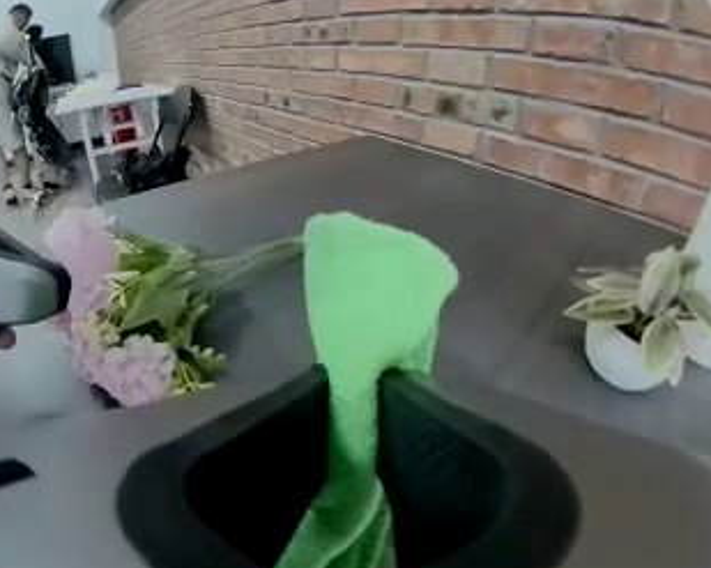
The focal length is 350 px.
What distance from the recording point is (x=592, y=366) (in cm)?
21.6

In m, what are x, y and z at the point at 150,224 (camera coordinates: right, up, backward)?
(-0.239, 0.061, -0.368)

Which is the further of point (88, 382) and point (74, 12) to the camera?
point (74, 12)

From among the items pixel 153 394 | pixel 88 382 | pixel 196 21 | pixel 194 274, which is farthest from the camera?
pixel 196 21

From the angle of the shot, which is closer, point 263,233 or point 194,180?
point 263,233

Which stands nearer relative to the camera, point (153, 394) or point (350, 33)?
point (153, 394)

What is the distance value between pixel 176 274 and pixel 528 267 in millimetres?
291

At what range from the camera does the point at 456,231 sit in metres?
0.36

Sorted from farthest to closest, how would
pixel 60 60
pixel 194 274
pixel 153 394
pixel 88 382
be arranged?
pixel 60 60
pixel 194 274
pixel 88 382
pixel 153 394

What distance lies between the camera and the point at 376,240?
0.374 ft

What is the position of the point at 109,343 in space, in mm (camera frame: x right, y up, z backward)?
(-137, -39, -176)

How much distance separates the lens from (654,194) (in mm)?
352

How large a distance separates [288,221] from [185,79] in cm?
149.6

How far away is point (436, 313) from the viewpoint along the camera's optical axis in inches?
4.47

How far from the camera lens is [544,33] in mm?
350

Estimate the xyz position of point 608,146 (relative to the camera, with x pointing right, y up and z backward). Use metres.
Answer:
(0.332, 0.164, -0.367)

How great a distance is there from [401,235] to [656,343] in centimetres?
15.8

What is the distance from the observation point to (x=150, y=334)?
0.20 m

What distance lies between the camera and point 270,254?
0.32 meters

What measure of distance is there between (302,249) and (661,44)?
474 mm

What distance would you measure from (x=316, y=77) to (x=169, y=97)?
109.4 centimetres

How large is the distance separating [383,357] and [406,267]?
1.14 inches

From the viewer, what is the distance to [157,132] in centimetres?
145.2
